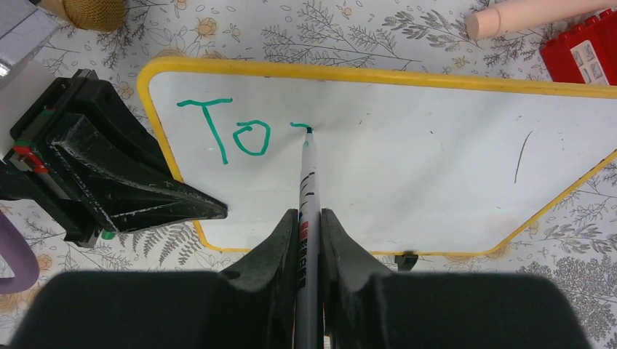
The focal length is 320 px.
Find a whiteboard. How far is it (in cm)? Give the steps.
Pixel: (423, 159)
Edge pixels: (167, 157), (597, 165)
Size in the image = √((597 − 167)² + (165 − 157)²) = 430 px
Physical size ≈ 29.5 cm
Depth = focal length × physical size / size in the image = 320 × 29.5 / 430 = 22.0 cm
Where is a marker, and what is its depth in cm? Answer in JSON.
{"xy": [311, 307], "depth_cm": 9.7}
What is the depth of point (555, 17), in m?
0.317
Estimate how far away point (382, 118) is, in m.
0.182
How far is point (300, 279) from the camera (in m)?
0.105
